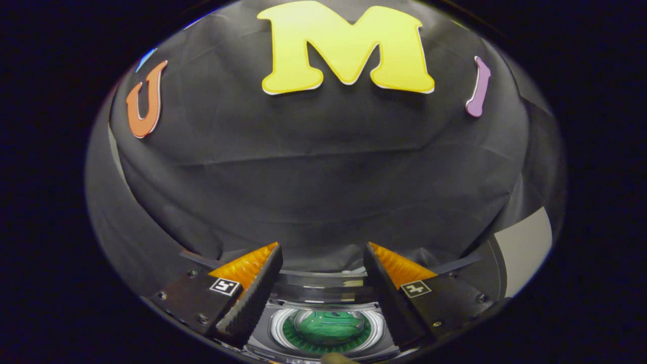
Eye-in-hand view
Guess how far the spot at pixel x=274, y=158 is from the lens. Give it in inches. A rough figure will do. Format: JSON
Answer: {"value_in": 14}
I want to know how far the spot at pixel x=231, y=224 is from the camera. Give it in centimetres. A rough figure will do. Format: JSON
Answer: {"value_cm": 54}
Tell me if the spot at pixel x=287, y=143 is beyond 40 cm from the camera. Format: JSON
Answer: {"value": false}
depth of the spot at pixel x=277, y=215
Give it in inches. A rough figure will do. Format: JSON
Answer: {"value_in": 20}
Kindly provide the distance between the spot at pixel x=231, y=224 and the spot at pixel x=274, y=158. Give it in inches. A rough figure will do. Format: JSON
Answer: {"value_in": 16}
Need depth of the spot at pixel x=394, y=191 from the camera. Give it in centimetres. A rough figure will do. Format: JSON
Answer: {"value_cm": 46}
